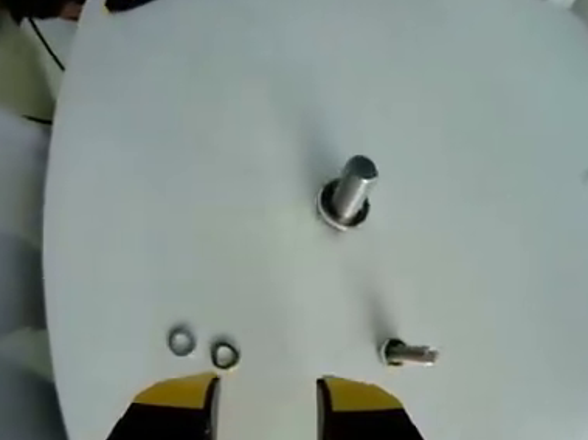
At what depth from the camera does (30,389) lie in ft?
0.554

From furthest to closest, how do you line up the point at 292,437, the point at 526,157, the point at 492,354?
the point at 526,157 → the point at 492,354 → the point at 292,437

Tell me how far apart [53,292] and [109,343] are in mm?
64

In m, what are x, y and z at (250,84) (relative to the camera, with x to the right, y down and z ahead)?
(-0.036, -0.122, 0.275)

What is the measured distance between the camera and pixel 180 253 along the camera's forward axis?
21.6 cm

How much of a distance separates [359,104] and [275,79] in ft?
0.254

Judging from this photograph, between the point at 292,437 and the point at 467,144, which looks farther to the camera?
the point at 467,144

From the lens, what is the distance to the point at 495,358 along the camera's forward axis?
204mm

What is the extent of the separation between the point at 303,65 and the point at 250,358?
0.255 metres

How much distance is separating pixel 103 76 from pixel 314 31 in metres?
0.225

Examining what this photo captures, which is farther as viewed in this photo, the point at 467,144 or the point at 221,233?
the point at 467,144

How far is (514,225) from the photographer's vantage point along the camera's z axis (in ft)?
0.808

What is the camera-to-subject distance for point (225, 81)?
0.275 meters

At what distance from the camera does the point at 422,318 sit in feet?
0.696

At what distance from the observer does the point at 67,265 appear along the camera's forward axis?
20.4 centimetres

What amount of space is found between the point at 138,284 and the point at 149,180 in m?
0.081

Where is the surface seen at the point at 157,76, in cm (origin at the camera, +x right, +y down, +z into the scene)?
(-12.6, -14.0, 27.5)

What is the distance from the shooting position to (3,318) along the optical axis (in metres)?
0.179

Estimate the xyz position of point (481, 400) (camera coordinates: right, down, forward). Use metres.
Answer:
(0.147, 0.131, 0.192)

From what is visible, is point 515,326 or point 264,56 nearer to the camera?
point 515,326

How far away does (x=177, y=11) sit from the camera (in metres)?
0.317

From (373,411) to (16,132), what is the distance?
0.353m

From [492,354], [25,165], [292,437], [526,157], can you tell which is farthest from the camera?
[526,157]
